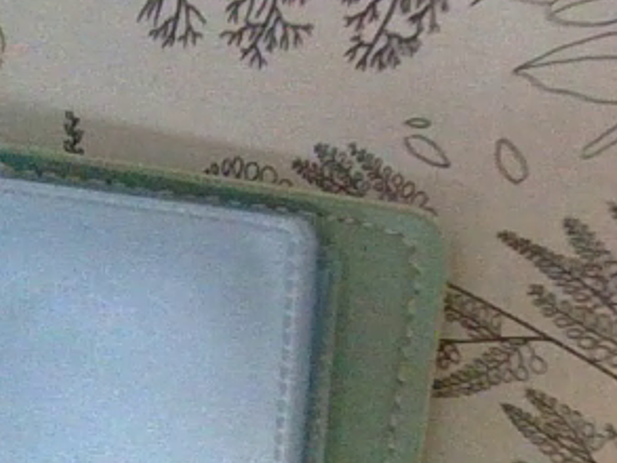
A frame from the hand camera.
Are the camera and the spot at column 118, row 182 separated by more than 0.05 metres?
Yes.
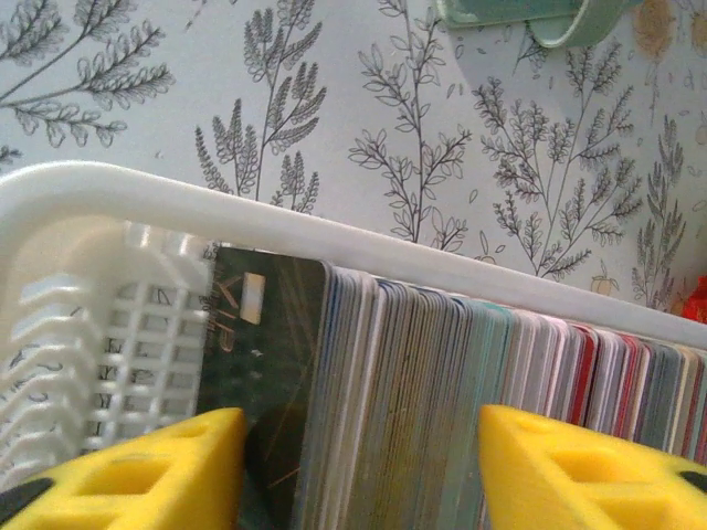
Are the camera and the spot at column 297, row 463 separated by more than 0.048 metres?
Yes.
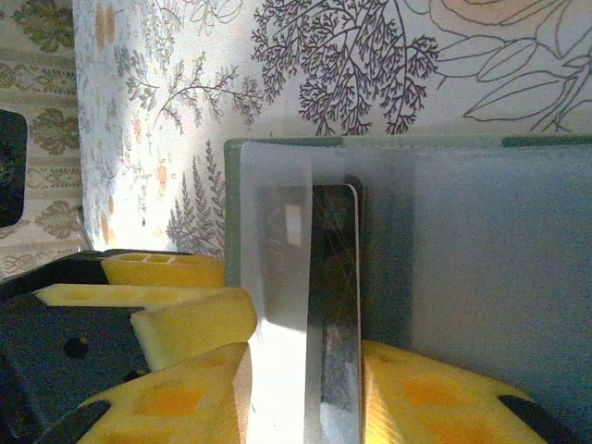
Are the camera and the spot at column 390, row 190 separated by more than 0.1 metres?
No.
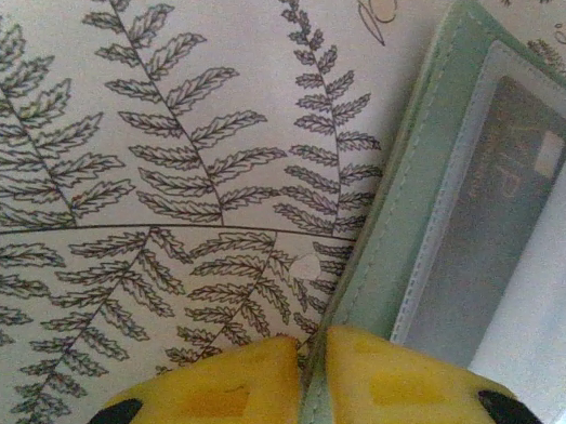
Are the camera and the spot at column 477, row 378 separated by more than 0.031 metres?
Yes.
